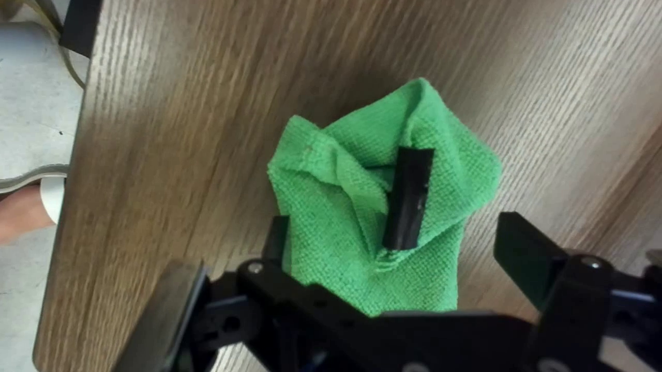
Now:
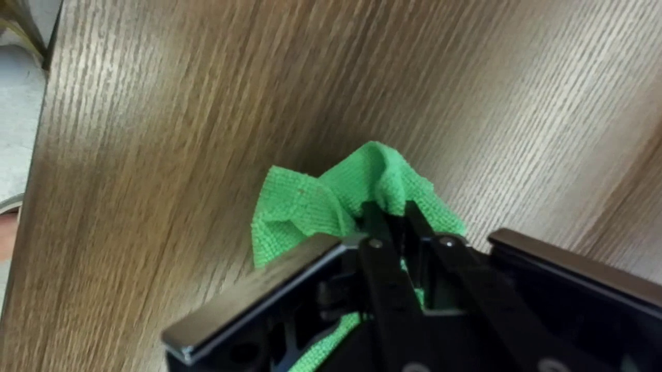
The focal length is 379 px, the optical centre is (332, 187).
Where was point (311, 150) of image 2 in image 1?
[354, 85]
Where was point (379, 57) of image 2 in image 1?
out of view
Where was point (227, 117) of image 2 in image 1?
[274, 48]
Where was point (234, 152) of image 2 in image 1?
[279, 85]
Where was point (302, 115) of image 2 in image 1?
[348, 47]
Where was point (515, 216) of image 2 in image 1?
[554, 158]
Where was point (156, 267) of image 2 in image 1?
[201, 204]
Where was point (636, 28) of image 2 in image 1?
out of view
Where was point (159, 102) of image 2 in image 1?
[208, 31]
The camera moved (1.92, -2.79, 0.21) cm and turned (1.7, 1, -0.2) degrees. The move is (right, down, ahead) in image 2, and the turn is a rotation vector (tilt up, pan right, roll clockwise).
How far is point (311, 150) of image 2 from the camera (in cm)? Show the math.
In image 1: (354, 85)
Lens distortion: small
Corrected for the turn = (354, 85) rotated by (-1.7, -1, 0.2) degrees = (348, 97)
Parallax in y = 97 - 150 = -53 px
Pixels from centre = 97 - 187 = -90 px
Depth = (focal length * move down - pixels from centre * move ahead) / parallax = (379 * (-2.79) - (-90) * 0.21) / (-53) = (-1057.41 - (-18.9)) / (-53) = -1038.51 / (-53) = 19.6 cm
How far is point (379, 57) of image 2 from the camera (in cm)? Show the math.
In image 1: out of view, so can't triangulate
Depth by eye ~ 18.2 cm
